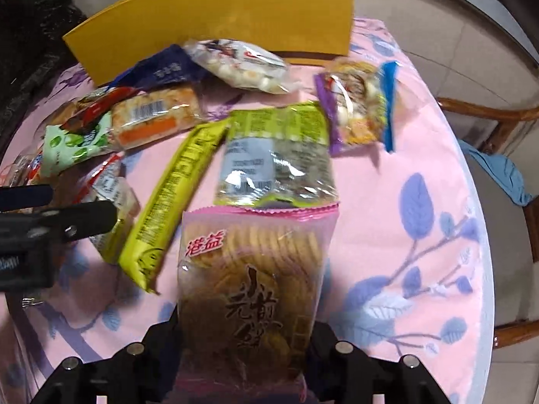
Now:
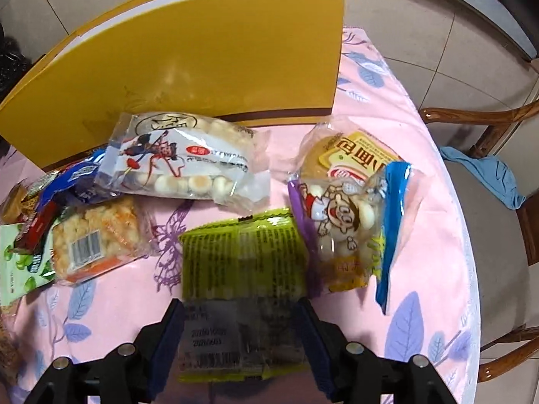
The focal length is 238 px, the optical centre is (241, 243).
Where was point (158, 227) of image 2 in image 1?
[208, 113]
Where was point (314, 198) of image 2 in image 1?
[334, 80]
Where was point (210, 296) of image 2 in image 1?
[252, 135]
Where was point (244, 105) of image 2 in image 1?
[283, 45]
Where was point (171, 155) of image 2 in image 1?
[232, 55]
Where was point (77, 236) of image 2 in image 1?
[141, 104]
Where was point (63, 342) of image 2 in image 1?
hidden
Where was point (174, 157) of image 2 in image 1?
[235, 57]
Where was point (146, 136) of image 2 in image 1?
[217, 40]
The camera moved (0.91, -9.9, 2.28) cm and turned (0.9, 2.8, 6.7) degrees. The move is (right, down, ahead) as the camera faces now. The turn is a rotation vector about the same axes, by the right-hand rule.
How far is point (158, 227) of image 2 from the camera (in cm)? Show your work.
Same point in image 1: (208, 113)
Lens distortion: too large to triangulate
Depth ≈ 16.8 cm
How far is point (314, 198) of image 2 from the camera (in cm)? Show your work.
Same point in image 1: (334, 80)
Lens distortion: too large to triangulate
Depth ≈ 11.3 cm
